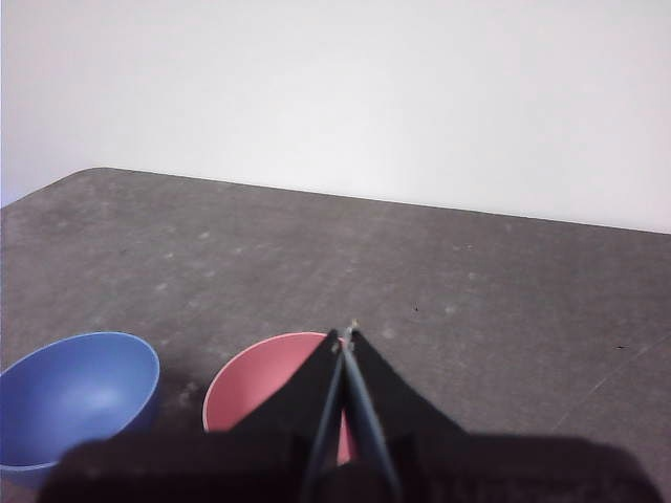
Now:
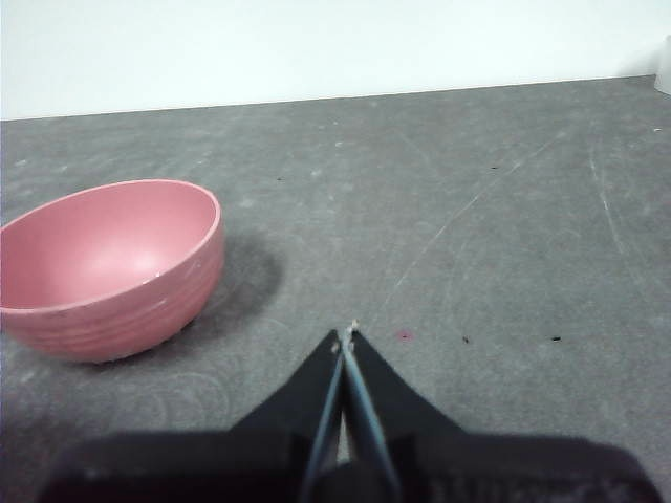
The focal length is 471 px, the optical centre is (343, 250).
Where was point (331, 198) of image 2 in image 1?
[463, 347]
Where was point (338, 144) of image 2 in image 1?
[471, 275]
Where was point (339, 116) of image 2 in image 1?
[473, 237]
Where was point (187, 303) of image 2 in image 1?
hidden
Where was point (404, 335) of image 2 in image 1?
out of view
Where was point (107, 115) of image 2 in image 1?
[270, 190]
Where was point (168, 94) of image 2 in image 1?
[323, 181]
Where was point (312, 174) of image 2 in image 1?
[447, 311]
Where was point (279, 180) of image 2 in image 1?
[417, 311]
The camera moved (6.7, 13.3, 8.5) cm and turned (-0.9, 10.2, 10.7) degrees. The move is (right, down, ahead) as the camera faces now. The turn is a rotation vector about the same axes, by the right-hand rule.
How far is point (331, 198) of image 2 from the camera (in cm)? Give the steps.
Match in image 1: (463, 347)
Lens distortion: small
Corrected for the turn = (463, 347) rotated by (0.9, -10.2, -10.7) degrees = (391, 321)
Disparity in y = 321 - 198 = 123 px
Pixels from centre = 321 - 250 = 71 px
Depth = (focal length * move down - pixels from centre * move ahead) / disparity = (471 * 13.3 - 71 * 8.5) / 123 = (6264.3 - 603.5) / 123 = 5660.8 / 123 = 46.0 cm
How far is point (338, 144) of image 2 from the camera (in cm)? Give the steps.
Match in image 1: (471, 275)
Lens distortion: small
Corrected for the turn = (471, 275) rotated by (0.9, -10.2, -10.7) degrees = (386, 251)
Disparity in y = 251 - 144 = 107 px
Pixels from centre = 251 - 250 = 1 px
Depth = (focal length * move down - pixels from centre * move ahead) / disparity = (471 * 13.3 - 1 * 8.5) / 107 = (6264.3 - 8.5) / 107 = 6255.8 / 107 = 58.5 cm
